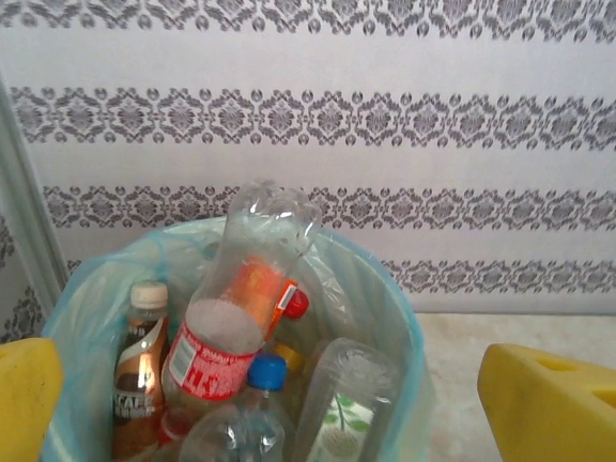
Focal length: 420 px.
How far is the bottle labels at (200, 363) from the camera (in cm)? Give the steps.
Real size: about 5.9 cm
Edges: (170, 352), (244, 380)
Size in the image = sqrt((244 - 170)^2 + (380 - 352)^2) = 79 px
Depth = focal length * real size / size in the image = 420 * 5.9 / 79 = 31.4 cm
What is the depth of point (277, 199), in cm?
27.4
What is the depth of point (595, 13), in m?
0.452
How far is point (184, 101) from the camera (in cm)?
49.4
